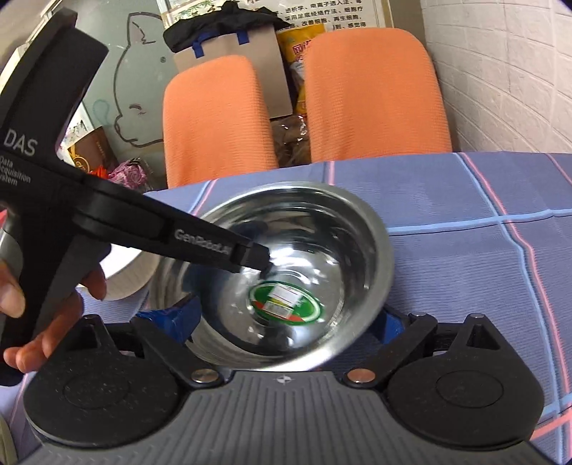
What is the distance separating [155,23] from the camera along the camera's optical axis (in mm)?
895

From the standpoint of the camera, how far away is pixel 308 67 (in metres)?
0.611

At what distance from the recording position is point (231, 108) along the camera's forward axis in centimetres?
66.7

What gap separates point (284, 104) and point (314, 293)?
93.5 cm

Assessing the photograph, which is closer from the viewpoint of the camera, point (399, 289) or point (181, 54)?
point (399, 289)

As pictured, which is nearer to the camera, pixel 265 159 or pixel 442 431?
pixel 442 431

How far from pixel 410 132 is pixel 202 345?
706 millimetres

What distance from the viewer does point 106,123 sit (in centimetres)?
132.2

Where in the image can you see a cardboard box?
[257, 61]

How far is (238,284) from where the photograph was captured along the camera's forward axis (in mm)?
167

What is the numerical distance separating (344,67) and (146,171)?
1.309 metres

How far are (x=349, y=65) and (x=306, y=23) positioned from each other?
0.505 metres

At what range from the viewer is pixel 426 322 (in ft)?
0.267

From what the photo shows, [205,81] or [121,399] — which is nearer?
[121,399]

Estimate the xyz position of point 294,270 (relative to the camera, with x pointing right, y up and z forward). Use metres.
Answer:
(0.006, -0.023, 0.165)

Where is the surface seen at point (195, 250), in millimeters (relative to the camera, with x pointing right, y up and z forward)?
(-38, -7, 106)

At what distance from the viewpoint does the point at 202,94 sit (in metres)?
0.675

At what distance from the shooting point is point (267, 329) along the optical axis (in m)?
0.145
